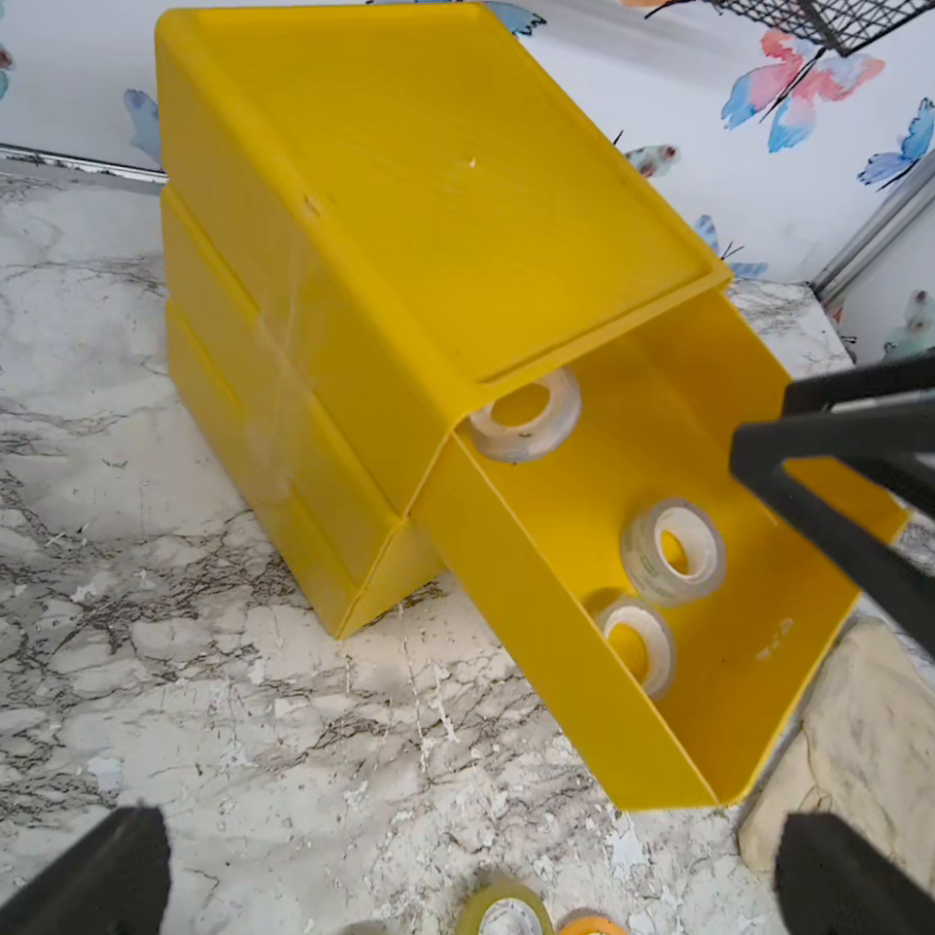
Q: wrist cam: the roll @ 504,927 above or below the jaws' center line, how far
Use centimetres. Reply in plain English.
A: Target offset 27.5 cm down.
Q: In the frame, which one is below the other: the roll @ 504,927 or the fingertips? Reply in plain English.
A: The roll @ 504,927 appears below the fingertips in the frame.
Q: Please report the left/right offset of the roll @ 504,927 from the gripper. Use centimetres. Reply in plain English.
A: For the roll @ 504,927: 1.8 cm right.
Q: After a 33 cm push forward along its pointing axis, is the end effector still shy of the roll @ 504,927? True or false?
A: False.
